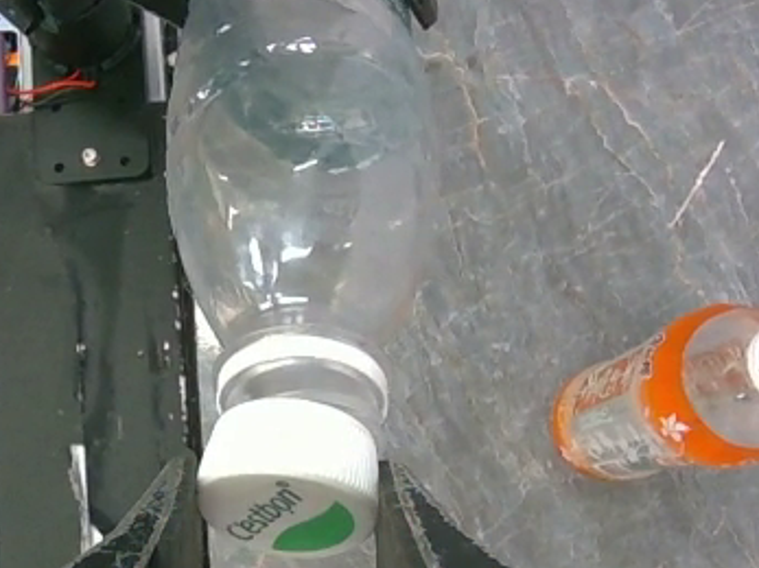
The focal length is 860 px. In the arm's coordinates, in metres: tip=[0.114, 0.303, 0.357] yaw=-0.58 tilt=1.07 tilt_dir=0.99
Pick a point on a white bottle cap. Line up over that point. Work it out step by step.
White bottle cap: at (287, 479)
Spot straight below the gripper: (293, 481)
Gap right in the picture: about 0.000 m
Gap up in the picture: about -0.001 m
Picture right, in the arm's axes = (cos(yaw), sin(yaw)) = (cos(-0.58), sin(-0.58)) = (0.836, -0.548)
Picture up, in the arm's axes = (-sin(yaw), cos(yaw)) = (0.548, 0.836)
Move = gap right * picture right + gap up * picture up = 0.000 * (0.836, -0.548) + (-0.001) * (0.548, 0.836) = (-0.001, -0.001) m
Target = tip + move = (0.114, 0.303) + (-0.001, -0.001) = (0.113, 0.302) m
Length of the move = sqrt((-0.001)^2 + (-0.001)^2) = 0.001 m
Lined up before moving (within 0.02 m)? 0.001 < 0.02, so yes
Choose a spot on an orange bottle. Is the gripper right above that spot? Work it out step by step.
Orange bottle: at (725, 387)
Spot straight below the gripper: (293, 481)
Gap right in the picture: about 0.153 m
Gap up in the picture: about 0.043 m
Picture right, in the arm's axes = (cos(yaw), sin(yaw)) = (cos(-0.58), sin(-0.58)) = (0.836, -0.548)
Picture up, in the arm's axes = (-sin(yaw), cos(yaw)) = (0.548, 0.836)
Move = gap right * picture right + gap up * picture up = 0.153 * (0.836, -0.548) + 0.043 * (0.548, 0.836) = (0.151, -0.048) m
Target = tip + move = (0.114, 0.303) + (0.151, -0.048) = (0.265, 0.255) m
Length of the move = sqrt(0.151^2 + (-0.048)^2) = 0.158 m
Lined up (within 0.02 m)? 0.158 >= 0.02, so no
